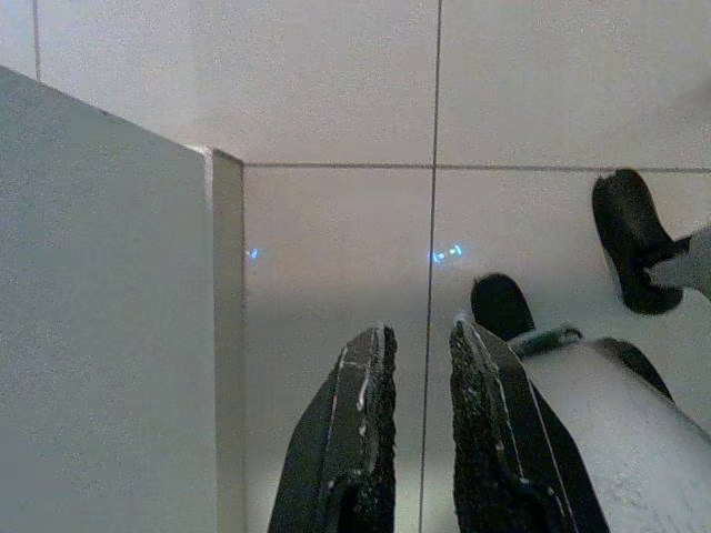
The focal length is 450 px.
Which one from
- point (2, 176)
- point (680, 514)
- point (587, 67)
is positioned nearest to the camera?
point (680, 514)

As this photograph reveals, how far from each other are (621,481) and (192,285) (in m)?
0.478

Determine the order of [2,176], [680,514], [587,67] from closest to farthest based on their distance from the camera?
[680,514] → [2,176] → [587,67]

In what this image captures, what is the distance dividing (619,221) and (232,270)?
53.5 cm

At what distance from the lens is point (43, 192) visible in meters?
0.296

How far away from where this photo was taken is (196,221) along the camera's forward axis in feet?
1.739

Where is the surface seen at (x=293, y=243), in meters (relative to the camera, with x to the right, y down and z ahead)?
(-0.093, -0.031, 0.649)

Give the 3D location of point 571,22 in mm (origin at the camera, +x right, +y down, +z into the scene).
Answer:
(280, -320, 591)

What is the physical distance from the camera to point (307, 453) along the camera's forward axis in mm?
72

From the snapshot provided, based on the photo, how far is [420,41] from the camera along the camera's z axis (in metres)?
0.611

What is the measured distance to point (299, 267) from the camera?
650 millimetres

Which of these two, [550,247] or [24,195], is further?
[550,247]

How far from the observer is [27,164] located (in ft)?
0.934

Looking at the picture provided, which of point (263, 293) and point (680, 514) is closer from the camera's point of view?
point (680, 514)

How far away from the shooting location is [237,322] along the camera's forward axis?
2.127ft

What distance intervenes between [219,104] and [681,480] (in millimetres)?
659

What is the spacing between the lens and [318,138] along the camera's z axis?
2.080 feet

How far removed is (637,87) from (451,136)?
0.248m

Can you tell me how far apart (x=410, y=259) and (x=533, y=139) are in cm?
23.0

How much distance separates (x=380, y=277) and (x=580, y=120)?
338 millimetres

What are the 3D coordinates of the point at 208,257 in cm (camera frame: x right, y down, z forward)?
(-18.6, -1.0, 56.1)

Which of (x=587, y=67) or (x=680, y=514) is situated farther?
(x=587, y=67)

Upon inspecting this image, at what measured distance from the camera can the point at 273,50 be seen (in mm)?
631
